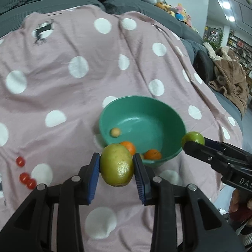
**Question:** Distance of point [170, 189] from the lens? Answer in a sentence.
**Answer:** Point [170, 189] sits about 67 millimetres away.

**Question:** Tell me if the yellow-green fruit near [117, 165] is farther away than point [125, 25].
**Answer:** nope

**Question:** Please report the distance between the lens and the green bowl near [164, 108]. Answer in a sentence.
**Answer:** The camera is 328 millimetres from the green bowl near [164, 108].

